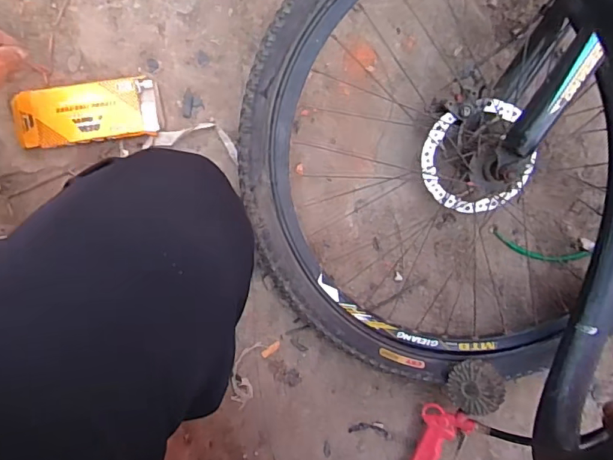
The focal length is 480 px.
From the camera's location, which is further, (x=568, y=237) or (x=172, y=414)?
(x=568, y=237)

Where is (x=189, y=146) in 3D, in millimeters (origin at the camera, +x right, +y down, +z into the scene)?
(-167, -119, 683)

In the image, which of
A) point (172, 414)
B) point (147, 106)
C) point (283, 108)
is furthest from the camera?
point (147, 106)

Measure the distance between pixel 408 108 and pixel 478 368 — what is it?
0.376m

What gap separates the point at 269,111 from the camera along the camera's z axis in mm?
587

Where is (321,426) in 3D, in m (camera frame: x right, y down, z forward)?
(0.023, 0.304, 0.738)

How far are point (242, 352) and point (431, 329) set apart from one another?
292mm

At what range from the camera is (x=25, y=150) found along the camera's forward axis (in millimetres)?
638

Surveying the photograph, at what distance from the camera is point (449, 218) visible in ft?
2.424

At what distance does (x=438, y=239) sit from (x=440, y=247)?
0.013 meters

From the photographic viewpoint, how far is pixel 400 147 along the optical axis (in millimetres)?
710

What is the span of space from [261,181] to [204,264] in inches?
12.22

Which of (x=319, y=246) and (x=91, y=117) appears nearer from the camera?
(x=91, y=117)

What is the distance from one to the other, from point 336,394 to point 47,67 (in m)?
0.622

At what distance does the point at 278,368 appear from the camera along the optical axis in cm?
71.6

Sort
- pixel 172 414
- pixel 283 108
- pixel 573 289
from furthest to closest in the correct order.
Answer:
1. pixel 573 289
2. pixel 283 108
3. pixel 172 414

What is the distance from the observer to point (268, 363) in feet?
2.339

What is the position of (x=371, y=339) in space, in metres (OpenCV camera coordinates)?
(0.093, 0.157, 0.685)

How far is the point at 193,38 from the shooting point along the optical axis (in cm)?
67.6

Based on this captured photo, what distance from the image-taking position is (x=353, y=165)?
0.710m

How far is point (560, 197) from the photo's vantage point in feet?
2.431

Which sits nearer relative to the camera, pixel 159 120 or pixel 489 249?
pixel 159 120

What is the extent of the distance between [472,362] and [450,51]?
44.8 centimetres
